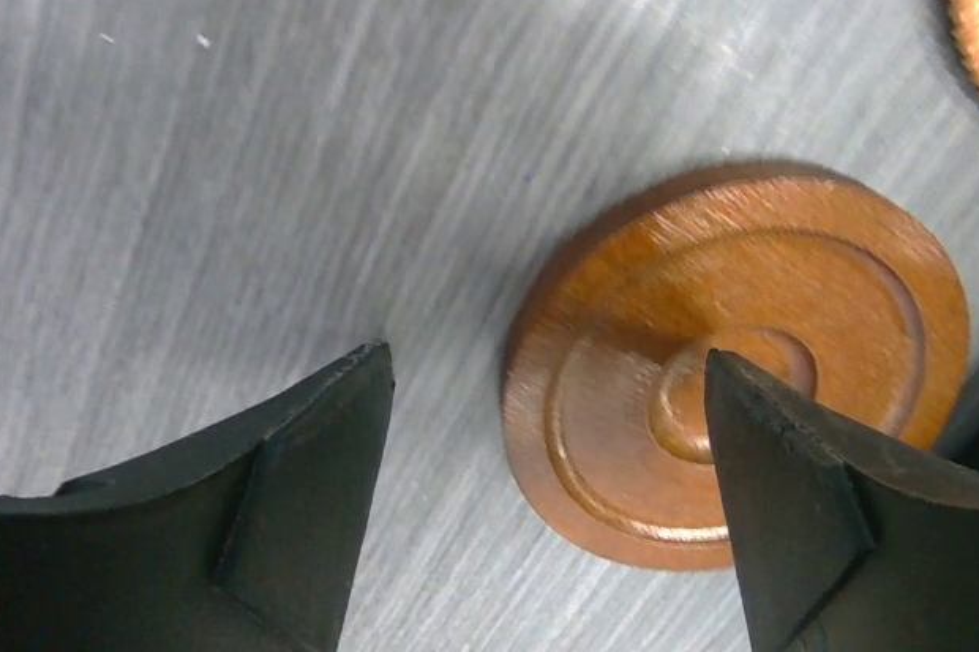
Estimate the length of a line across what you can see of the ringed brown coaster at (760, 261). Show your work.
Physical size ≈ 10.5 cm
Edges: (516, 477), (929, 232)
Apparent size = √((929 - 516)² + (477 - 232)²) = 480 px
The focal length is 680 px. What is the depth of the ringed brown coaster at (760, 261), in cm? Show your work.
Depth = focal length · physical size / apparent size = 680 · 10.5 / 480 = 14.9 cm
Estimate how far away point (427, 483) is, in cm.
16.9
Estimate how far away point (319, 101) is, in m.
0.12
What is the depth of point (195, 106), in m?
0.12
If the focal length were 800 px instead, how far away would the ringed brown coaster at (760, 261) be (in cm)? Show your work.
Depth = focal length · physical size / apparent size = 800 · 10.5 / 480 = 17.5 cm
